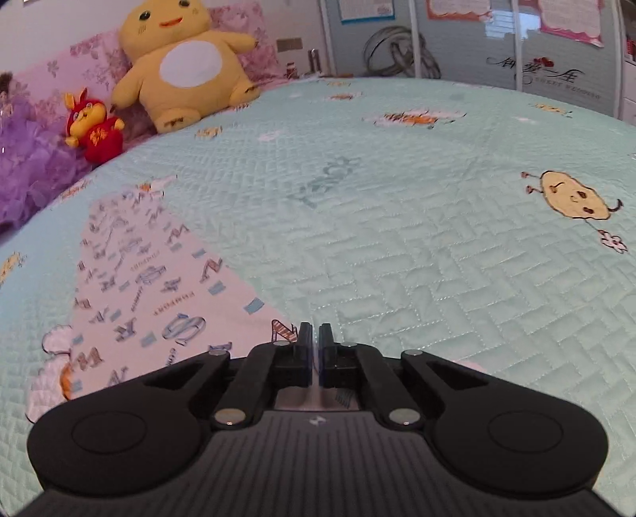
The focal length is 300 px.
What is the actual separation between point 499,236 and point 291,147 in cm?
31.3

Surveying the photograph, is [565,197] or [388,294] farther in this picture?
[565,197]

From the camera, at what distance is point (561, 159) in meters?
0.28

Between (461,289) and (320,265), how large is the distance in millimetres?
94

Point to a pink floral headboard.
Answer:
(60, 67)

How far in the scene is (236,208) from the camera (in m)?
0.28

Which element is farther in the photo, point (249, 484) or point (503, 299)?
point (503, 299)

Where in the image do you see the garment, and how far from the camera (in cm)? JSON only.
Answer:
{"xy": [152, 293], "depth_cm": 20.5}

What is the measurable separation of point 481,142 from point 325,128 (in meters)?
0.25

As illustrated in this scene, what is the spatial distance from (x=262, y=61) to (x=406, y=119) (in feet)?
3.71

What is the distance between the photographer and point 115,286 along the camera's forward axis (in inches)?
8.69

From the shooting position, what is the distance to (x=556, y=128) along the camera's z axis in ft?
1.28

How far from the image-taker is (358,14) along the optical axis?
1488mm

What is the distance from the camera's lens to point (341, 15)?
1.55 m

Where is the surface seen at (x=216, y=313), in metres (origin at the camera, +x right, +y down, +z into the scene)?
(-0.066, 0.034, 0.179)

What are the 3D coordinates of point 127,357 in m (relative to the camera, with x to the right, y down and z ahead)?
(-0.128, 0.064, 0.159)

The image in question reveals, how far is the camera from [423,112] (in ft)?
1.59

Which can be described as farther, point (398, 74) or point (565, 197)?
point (398, 74)

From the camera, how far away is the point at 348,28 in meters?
1.60
